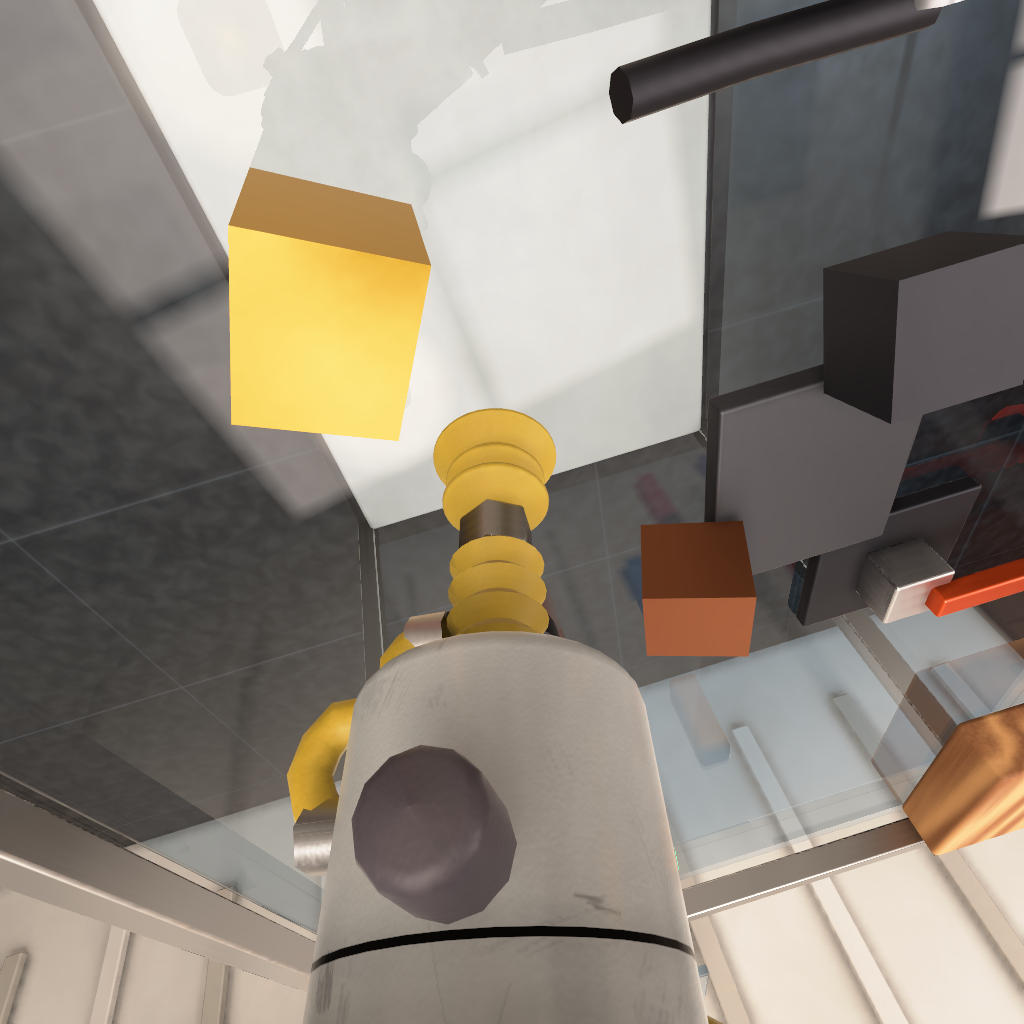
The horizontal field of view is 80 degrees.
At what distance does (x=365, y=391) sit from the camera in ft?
0.548

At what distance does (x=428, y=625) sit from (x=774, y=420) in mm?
215

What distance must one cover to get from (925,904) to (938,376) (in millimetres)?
1997

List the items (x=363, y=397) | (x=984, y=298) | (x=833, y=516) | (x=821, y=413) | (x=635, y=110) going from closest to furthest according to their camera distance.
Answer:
(x=635, y=110) → (x=363, y=397) → (x=984, y=298) → (x=821, y=413) → (x=833, y=516)

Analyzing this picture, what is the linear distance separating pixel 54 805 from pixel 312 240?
7.917 feet

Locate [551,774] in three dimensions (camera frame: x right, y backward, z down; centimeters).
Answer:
(0.4, -6.1, 2.6)

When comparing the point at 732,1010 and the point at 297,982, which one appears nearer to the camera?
the point at 297,982

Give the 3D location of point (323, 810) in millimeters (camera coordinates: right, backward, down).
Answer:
(-24, -78, 38)

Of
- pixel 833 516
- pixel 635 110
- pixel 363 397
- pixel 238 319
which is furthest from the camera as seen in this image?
pixel 833 516

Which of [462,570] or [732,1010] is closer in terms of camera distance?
[462,570]

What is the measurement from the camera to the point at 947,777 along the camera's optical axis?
25.15 inches

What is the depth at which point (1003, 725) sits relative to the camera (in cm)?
58.7

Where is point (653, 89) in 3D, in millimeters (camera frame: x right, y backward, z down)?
(28, -121, -84)

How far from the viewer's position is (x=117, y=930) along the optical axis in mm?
1925

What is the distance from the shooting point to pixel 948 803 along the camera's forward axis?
25.63 inches

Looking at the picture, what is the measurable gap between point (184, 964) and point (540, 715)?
8.043ft

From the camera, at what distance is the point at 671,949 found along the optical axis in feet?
0.183

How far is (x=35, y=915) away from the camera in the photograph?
2.043m

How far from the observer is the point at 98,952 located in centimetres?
192.4

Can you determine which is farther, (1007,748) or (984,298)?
(1007,748)

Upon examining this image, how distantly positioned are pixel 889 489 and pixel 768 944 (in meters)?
1.807

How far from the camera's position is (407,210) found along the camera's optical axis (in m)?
0.179

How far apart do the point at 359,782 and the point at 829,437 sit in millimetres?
269
